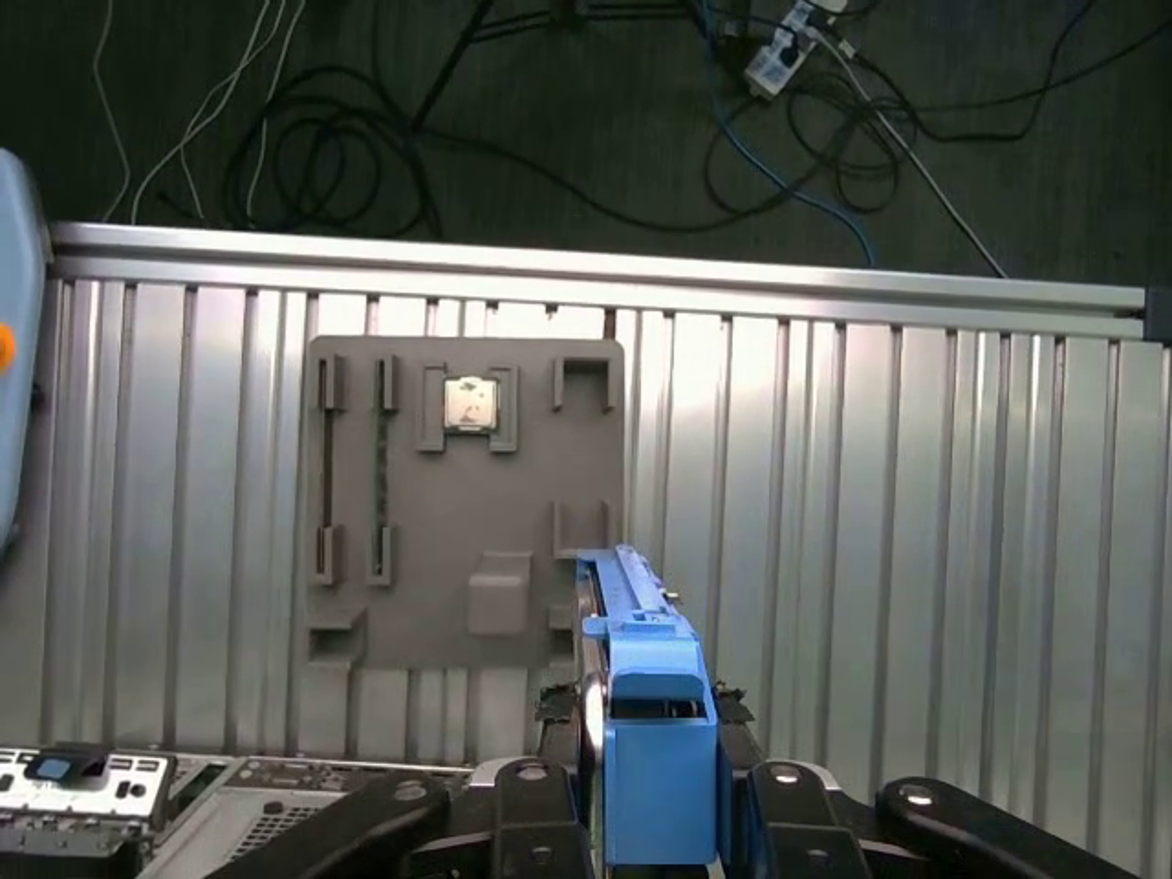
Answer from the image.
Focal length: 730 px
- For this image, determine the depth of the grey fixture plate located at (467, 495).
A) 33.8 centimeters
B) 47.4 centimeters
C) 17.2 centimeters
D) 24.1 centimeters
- B) 47.4 centimeters
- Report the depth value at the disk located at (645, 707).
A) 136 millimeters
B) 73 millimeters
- A) 136 millimeters
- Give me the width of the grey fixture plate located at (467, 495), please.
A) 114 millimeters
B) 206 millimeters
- B) 206 millimeters
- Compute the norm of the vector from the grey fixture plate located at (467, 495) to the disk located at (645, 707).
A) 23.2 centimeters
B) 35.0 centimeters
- B) 35.0 centimeters
